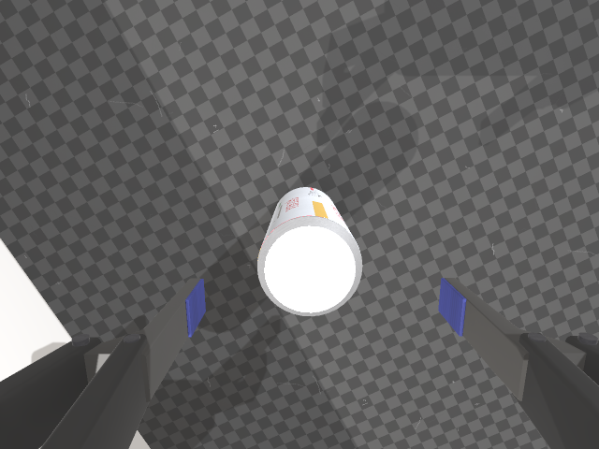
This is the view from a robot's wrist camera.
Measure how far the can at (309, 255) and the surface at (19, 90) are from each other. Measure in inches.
approx 11.0 in
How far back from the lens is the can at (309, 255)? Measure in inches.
About 6.9 in from the camera.
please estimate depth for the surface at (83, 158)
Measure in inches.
Close to 11.7 in.
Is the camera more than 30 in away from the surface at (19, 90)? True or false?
false
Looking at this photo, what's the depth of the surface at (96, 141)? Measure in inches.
I'd estimate 11.6 in.
